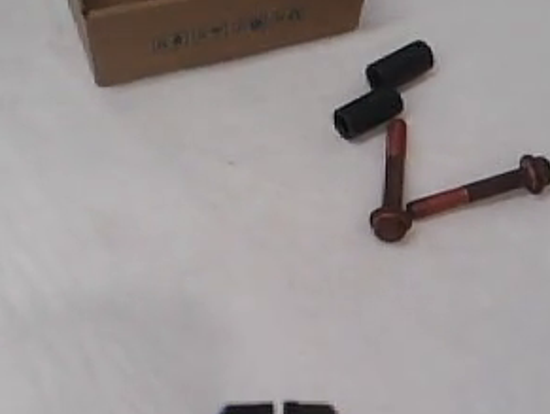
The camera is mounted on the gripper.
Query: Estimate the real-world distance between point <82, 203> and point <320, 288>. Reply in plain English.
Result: Point <82, 203> and point <320, 288> are 12.0 cm apart.
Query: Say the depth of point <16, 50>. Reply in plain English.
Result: Relative to the camera, point <16, 50> sits at a depth of 49.5 cm.
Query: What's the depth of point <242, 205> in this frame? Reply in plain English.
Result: Relative to the camera, point <242, 205> sits at a depth of 44.8 cm.
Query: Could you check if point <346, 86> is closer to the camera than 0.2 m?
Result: no
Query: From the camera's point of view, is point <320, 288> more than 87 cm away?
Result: no
